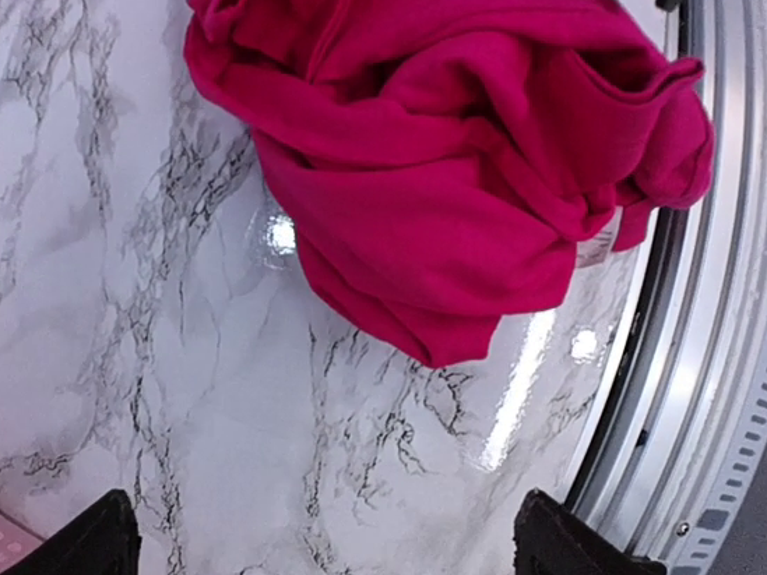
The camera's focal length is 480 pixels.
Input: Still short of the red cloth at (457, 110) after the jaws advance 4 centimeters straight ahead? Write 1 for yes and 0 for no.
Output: 1
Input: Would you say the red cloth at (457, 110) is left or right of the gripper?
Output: right
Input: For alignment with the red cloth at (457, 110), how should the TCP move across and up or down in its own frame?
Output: right by 4.3 centimeters and up by 7.6 centimeters
